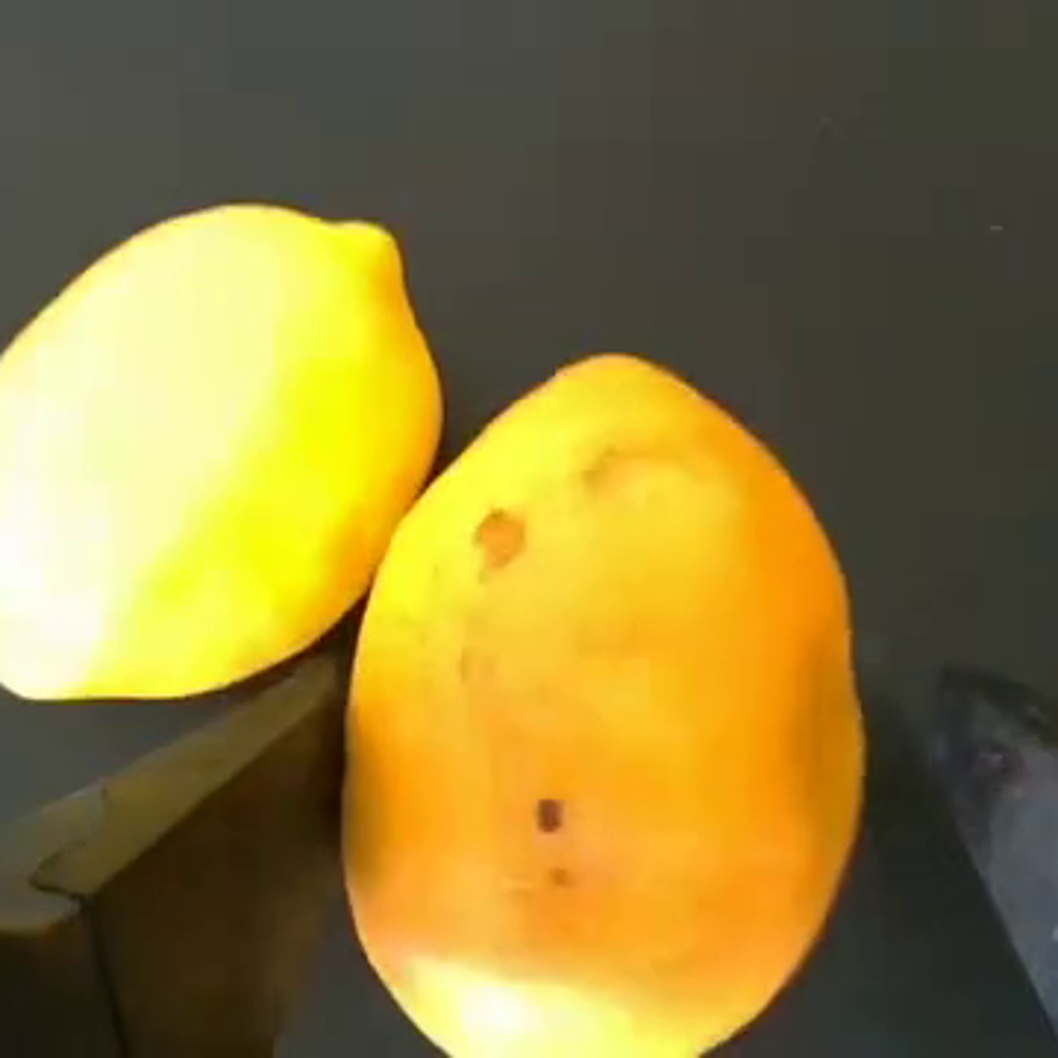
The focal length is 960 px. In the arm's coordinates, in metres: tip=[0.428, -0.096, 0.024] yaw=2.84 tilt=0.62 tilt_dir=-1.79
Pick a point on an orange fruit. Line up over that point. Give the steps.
Orange fruit: pixel (601, 706)
Going straight down, the gripper lands at: (651, 704)
Offset right in the picture ≈ -0.005 m
Offset up in the picture ≈ -0.003 m
Picture right, in the arm's axes = (cos(yaw), sin(yaw)) = (cos(2.84), sin(2.84)) = (-0.955, 0.297)
Picture up, in the arm's axes = (-sin(yaw), cos(yaw)) = (-0.297, -0.955)
Move = offset right · picture right + offset up · picture up = -0.005 · (-0.955, 0.297) + (-0.003) · (-0.297, -0.955) = (0.006, 0.001) m
New position = tip + move = (0.428, -0.096) + (0.006, 0.001) = (0.434, -0.095) m
Distance to move = √(0.006² + 0.001²) = 0.006 m
Lined up before the move (within 0.02 m)? 0.006 < 0.02, so yes
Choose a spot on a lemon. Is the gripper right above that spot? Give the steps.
Lemon: pixel (189, 442)
Going straight down, the gripper lands at: (651, 704)
Offset right in the picture ≈ -0.049 m
Offset up in the picture ≈ 0.027 m
Picture right, in the arm's axes = (cos(yaw), sin(yaw)) = (cos(2.84), sin(2.84)) = (-0.955, 0.297)
Picture up, in the arm's axes = (-sin(yaw), cos(yaw)) = (-0.297, -0.955)
Move = offset right · picture right + offset up · picture up = -0.049 · (-0.955, 0.297) + 0.027 · (-0.297, -0.955) = (0.039, -0.040) m
New position = tip + move = (0.428, -0.096) + (0.039, -0.040) = (0.467, -0.136) m
Distance to move = √(0.039² + (-0.040)²) = 0.056 m
Lined up (within 0.02 m)? 0.056 ≥ 0.02, so no
